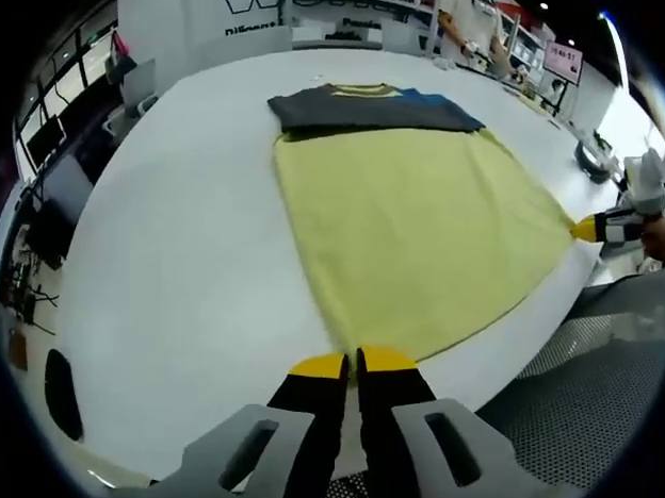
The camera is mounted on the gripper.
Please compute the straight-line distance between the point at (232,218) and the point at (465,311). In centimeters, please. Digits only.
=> 19.2
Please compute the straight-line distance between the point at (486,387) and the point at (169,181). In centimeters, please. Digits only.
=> 35.4
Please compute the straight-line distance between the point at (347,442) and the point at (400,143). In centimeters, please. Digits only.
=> 28.7
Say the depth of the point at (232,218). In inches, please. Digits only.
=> 6.8
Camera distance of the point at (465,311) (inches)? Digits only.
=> 5.3
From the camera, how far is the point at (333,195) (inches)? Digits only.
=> 7.4
